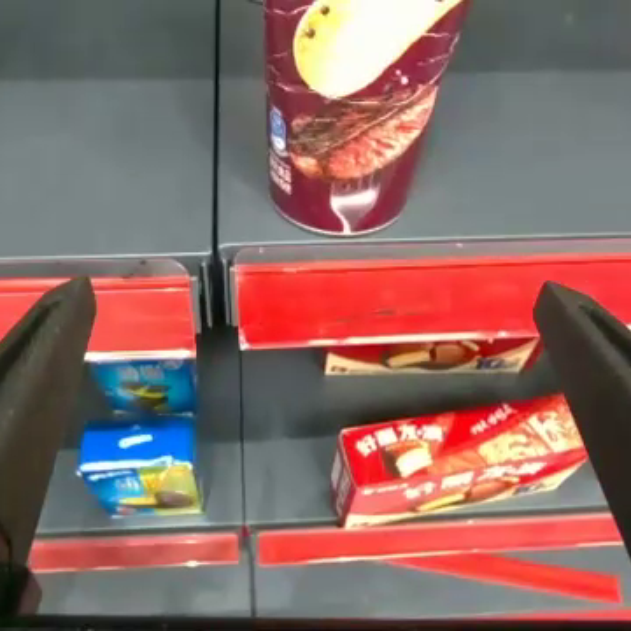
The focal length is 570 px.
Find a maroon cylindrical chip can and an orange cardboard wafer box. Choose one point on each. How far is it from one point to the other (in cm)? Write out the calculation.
Maroon cylindrical chip can: pixel (356, 51), depth ≈ 20.2 cm
Orange cardboard wafer box: pixel (423, 465), depth ≈ 53.7 cm
Gap in the image plane ≈ 25.9 cm
Depth gap = 53.7 - 20.2 = 33.5 cm
Distance = √(gap in the image plane² + depth gap²) = √(25.9² + 33.5²) = 42.3 cm
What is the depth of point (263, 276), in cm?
26.5
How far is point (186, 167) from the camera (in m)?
0.295
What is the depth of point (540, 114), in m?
0.324
